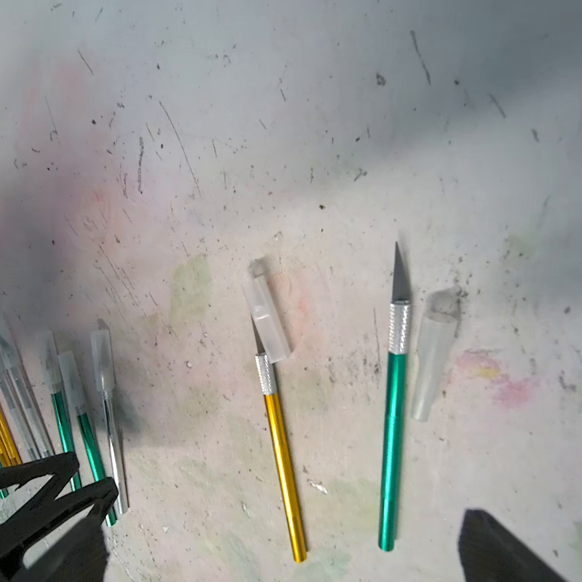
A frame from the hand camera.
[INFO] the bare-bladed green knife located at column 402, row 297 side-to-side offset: 2.1 inches to the right.
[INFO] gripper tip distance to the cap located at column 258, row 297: 4.7 inches.
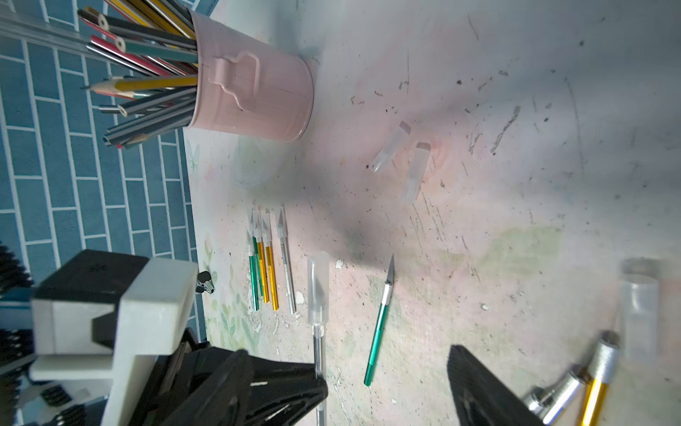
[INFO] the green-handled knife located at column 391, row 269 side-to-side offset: 1.7 inches to the right.
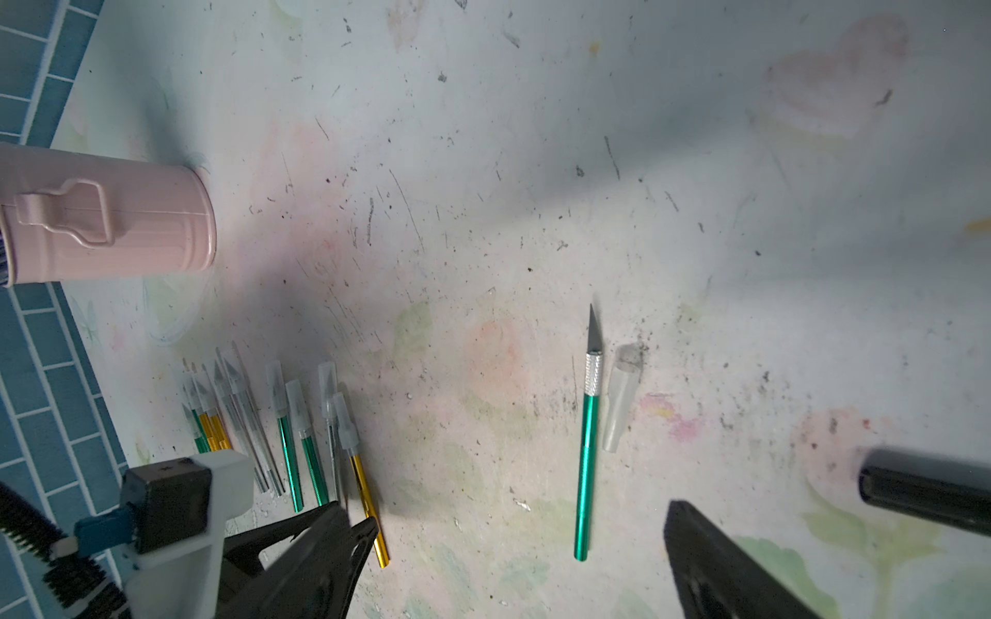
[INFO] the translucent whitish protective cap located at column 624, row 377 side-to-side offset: 2.3 inches to the right.
